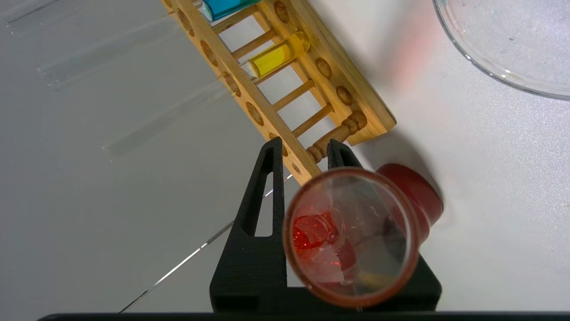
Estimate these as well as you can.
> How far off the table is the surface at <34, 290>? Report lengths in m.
0.391
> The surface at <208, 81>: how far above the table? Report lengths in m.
0.055
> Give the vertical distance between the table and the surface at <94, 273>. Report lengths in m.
0.329
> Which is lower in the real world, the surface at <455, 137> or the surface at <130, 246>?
surface at <455, 137>
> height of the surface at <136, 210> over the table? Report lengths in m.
0.242
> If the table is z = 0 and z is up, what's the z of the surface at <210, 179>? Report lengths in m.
0.140
